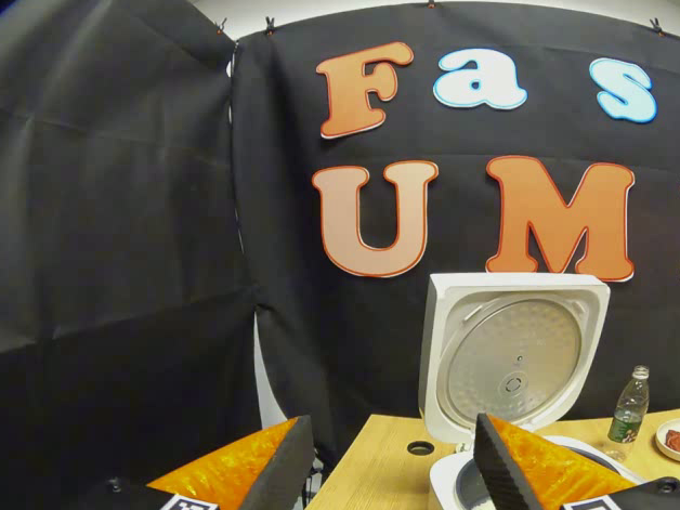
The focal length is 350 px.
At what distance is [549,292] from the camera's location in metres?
0.327

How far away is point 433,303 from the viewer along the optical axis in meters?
0.334

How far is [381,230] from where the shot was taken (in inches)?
33.31

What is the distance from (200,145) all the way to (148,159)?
0.716 feet

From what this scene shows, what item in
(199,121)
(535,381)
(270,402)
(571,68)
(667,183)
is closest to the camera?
(535,381)

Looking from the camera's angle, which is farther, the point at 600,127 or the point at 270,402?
the point at 270,402

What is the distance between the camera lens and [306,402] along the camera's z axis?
96.7 cm

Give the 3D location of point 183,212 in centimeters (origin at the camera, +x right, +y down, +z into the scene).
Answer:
(-37.7, -11.9, 76.7)

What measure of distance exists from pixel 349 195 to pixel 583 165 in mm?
588

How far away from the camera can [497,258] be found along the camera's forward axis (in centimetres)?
72.4

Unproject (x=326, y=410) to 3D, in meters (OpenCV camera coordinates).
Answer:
(-0.056, 0.554, 0.990)

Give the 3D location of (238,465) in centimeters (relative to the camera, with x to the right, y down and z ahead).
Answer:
(-3.8, 8.0, 9.5)

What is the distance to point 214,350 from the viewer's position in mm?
805

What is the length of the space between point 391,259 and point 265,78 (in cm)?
78.9

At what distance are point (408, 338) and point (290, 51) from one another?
42.25 inches

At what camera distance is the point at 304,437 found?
128 millimetres

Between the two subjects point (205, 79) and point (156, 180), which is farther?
point (205, 79)

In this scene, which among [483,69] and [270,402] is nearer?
[483,69]

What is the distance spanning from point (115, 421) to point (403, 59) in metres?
1.175

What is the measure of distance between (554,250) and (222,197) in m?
0.871

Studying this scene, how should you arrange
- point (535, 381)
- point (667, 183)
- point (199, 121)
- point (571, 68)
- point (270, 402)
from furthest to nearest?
point (270, 402)
point (199, 121)
point (571, 68)
point (667, 183)
point (535, 381)

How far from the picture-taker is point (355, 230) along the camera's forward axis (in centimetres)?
87.4

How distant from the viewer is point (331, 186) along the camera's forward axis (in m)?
0.898
